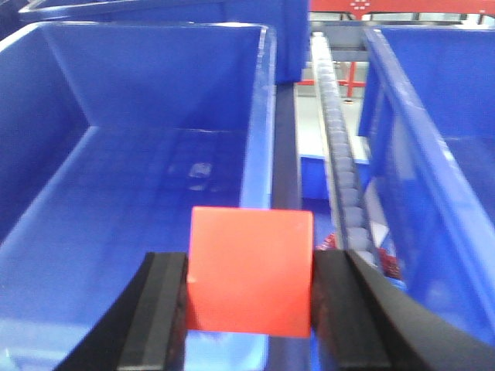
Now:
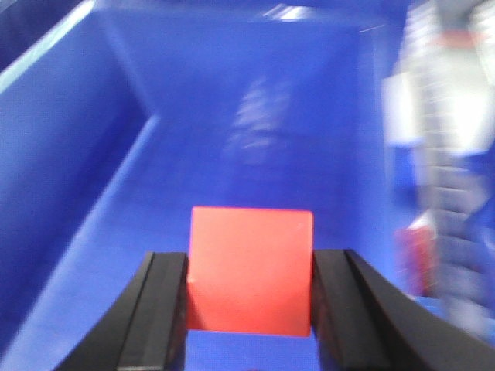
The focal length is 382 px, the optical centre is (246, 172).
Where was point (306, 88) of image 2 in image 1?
[221, 83]
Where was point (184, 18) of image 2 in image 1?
[114, 31]
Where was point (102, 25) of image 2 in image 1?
[44, 41]
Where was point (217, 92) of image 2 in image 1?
[148, 94]
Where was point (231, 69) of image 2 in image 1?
[158, 71]
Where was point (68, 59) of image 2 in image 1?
[14, 62]
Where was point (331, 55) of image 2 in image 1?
[236, 52]
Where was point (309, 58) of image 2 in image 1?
[219, 56]
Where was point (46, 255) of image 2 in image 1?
out of view
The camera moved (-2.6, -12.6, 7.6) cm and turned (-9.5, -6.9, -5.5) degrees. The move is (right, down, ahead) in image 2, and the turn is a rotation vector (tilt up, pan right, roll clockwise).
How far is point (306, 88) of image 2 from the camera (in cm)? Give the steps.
In image 1: (221, 83)
Lens distortion: small
With the camera's turn undone = (221, 83) rotated by (9.5, 6.9, 5.5) degrees = (279, 13)
Shift in y = 13 - 88 = -75 px
Pixels from centre = 13 - 172 = -159 px
Depth = (focal length * move down - pixels from centre * move ahead) / shift = (382 * (-12.6) - (-159) * 7.6) / (-75) = (-4813.2 - (-1208.4)) / (-75) = -3604.8 / (-75) = 48.1 cm
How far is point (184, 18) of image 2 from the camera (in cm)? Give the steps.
In image 1: (114, 31)
Lens distortion: small
With the camera's turn undone = (114, 31) rotated by (9.5, 6.9, 5.5) degrees = (173, -51)
Shift in y = -51 - 18 = -69 px
Pixels from centre = -51 - 172 = -223 px
Depth = (focal length * move down - pixels from centre * move ahead) / shift = (382 * (-12.6) - (-223) * 7.6) / (-69) = (-4813.2 - (-1694.8)) / (-69) = -3118.4 / (-69) = 45.2 cm
